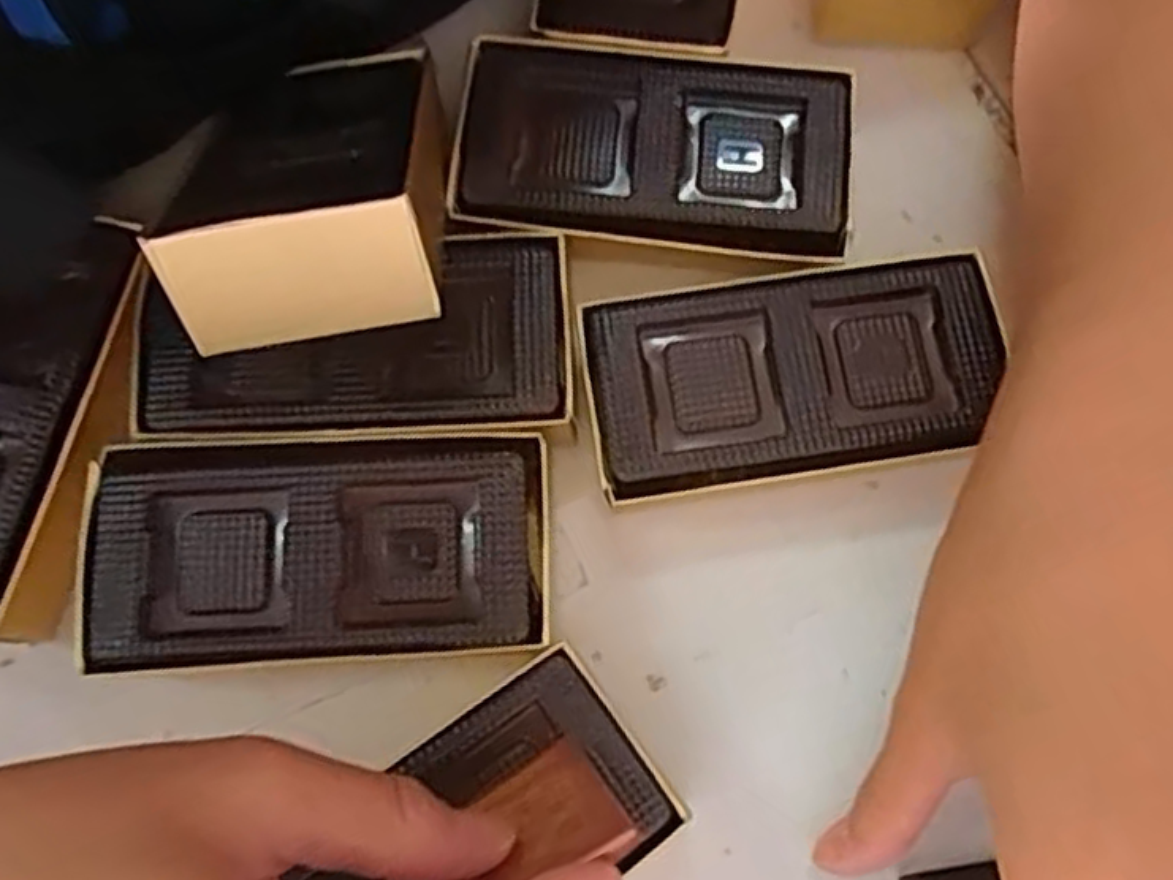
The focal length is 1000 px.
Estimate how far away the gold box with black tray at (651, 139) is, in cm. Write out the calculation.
Endpoints: (457, 129), (850, 171)
Real size ≈ 11.9 cm
Apparent size = √((850 - 457)² + (171 - 129)²) = 395 px
Distance from the camera = focal length × real size / apparent size = 1000 × 11.9 / 395 = 30.1 cm
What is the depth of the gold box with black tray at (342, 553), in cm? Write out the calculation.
Endpoints: (80, 559), (548, 547)
Real size ≈ 12.5 cm
Apparent size = √((548 - 80)² + (559 - 547)²) = 468 px
Distance from the camera = focal length × real size / apparent size = 1000 × 12.5 / 468 = 26.7 cm
